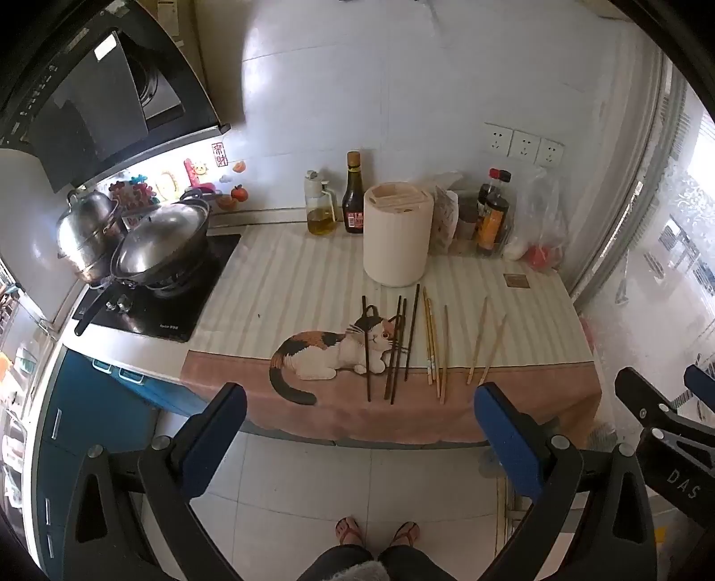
* **longest side of the cream cylindrical utensil holder at (396, 238):** 23.7cm
* **width across the cream cylindrical utensil holder at (396, 238):** 13.9cm
* **range to the cream cylindrical utensil holder at (396, 238):** 51.8cm
